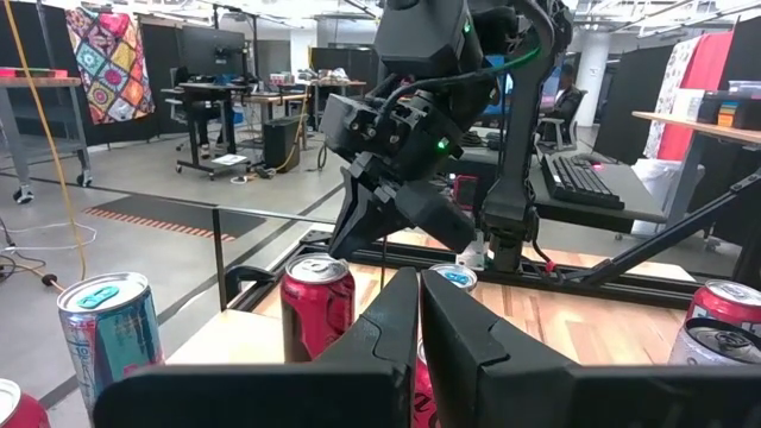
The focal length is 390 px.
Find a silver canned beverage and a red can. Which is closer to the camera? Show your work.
Silver canned beverage: at (107, 313), depth ≈ 24.9 cm
Red can: at (318, 281), depth ≈ 32.6 cm
Comparison: 24.9 < 32.6
Closer to the camera: silver canned beverage
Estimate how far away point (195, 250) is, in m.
2.54
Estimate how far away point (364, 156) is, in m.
0.33
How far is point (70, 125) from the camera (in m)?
3.54
